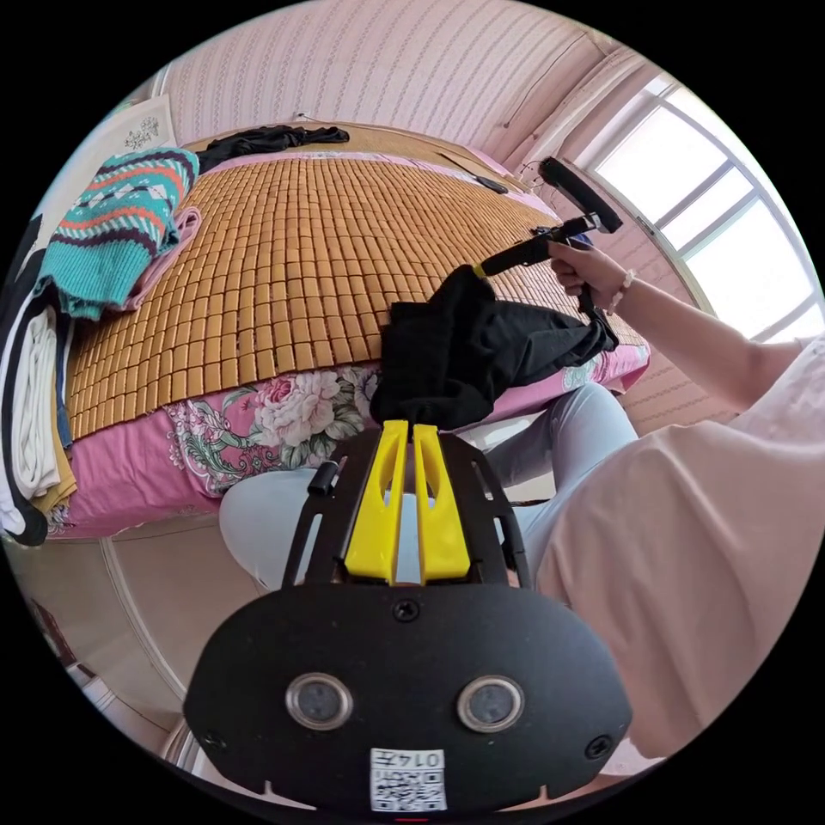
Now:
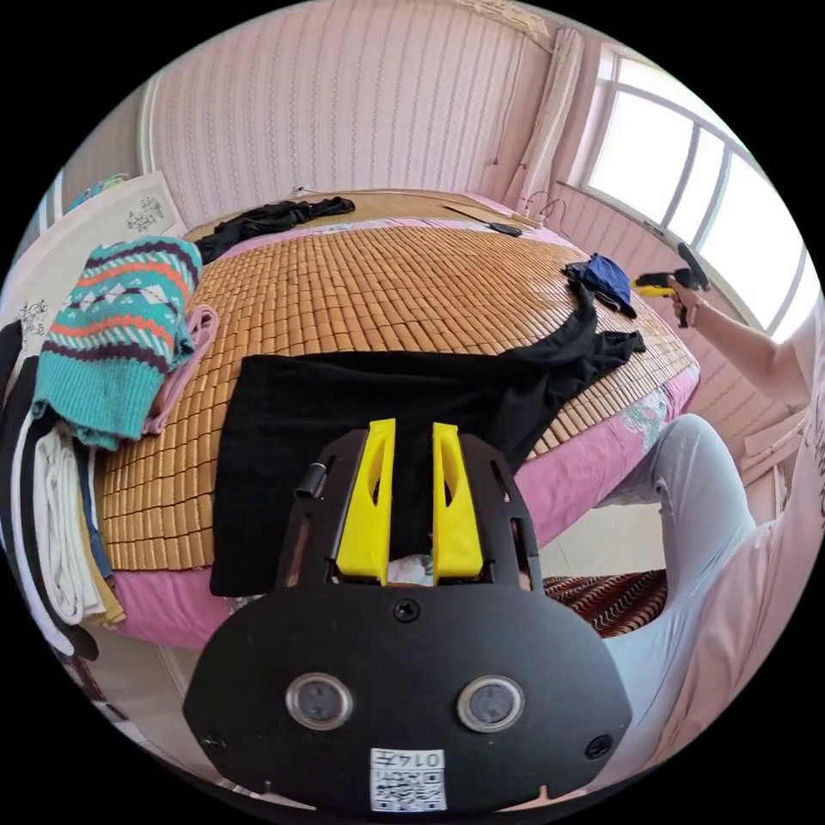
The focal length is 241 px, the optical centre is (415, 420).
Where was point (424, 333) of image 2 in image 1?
[377, 246]
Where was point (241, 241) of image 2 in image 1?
[231, 157]
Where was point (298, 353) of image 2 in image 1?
[266, 249]
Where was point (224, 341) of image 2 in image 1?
[203, 238]
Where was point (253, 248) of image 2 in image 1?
[242, 165]
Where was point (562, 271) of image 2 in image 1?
[531, 230]
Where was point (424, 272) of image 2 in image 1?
[394, 202]
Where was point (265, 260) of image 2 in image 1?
[251, 176]
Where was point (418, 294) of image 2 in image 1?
[382, 217]
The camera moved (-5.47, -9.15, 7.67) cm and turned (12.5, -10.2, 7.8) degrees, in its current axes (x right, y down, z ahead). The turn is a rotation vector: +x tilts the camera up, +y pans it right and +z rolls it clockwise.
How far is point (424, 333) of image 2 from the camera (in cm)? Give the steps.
In image 1: (377, 246)
Lens distortion: too large to triangulate
Estimated depth ≈ 42.9 cm
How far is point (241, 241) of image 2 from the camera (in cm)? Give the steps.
In image 1: (231, 157)
Lens distortion: too large to triangulate
Estimated depth ≈ 67.1 cm
